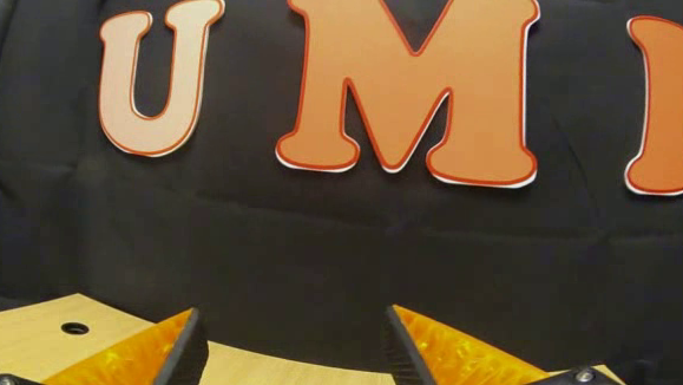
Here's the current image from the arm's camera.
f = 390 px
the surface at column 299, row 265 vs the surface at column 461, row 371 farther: The surface at column 299, row 265
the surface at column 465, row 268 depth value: 51 cm
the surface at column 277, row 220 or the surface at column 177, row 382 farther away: The surface at column 277, row 220
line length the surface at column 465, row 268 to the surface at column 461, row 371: 43 cm
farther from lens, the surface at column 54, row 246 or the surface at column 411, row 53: The surface at column 54, row 246
